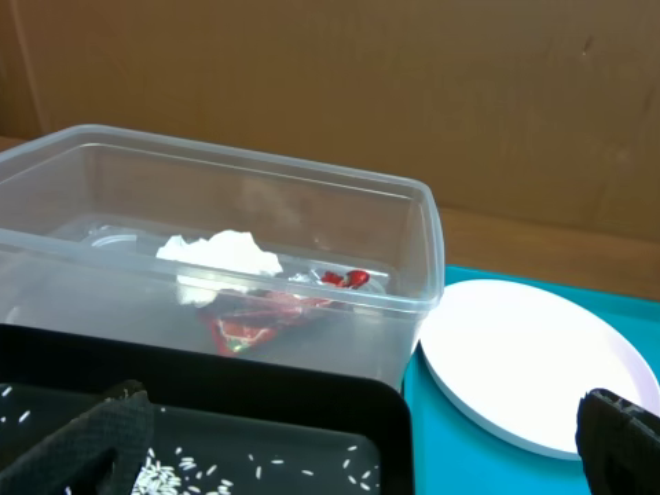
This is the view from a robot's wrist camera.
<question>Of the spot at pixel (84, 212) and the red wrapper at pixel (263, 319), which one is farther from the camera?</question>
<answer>The spot at pixel (84, 212)</answer>
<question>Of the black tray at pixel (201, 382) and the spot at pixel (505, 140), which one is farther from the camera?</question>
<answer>The spot at pixel (505, 140)</answer>
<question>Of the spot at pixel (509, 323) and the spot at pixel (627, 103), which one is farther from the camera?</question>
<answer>The spot at pixel (627, 103)</answer>
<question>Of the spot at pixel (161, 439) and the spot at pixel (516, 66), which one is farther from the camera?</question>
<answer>The spot at pixel (516, 66)</answer>
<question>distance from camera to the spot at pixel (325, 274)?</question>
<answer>40.8 centimeters</answer>
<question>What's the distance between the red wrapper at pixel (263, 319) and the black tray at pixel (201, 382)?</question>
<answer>5.7 centimeters</answer>
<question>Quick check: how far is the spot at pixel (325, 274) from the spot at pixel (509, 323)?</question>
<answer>17.0 centimeters</answer>
